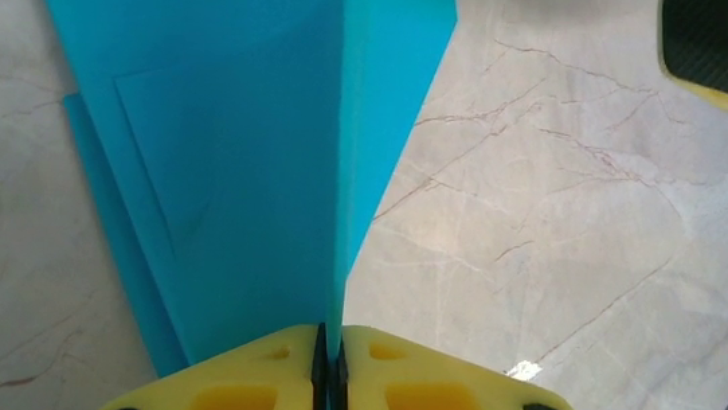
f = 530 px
With a tolerance of 1 in, is the gripper pointed at the paper at [239, 71]? Return a boolean.

false

Quick check: fingertips to the paper at [239, 71], along the approach axis, how far?

It's 1.1 in.

